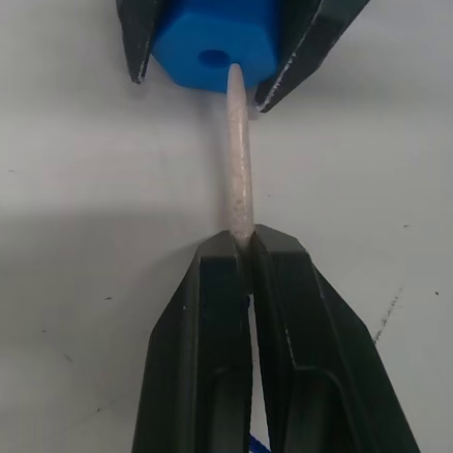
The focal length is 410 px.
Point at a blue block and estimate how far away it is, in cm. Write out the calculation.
Location: (219, 23)
Opposite edges: (160, 20), (278, 25)
Size in the image = √((278 - 160)² + (25 - 20)²) = 118 px
Physical size ≈ 2.5 cm
Depth = focal length × physical size / size in the image = 410 × 2.5 / 118 = 8.7 cm
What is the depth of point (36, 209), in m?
0.10
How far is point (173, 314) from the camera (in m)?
0.07
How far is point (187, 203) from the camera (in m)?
0.10
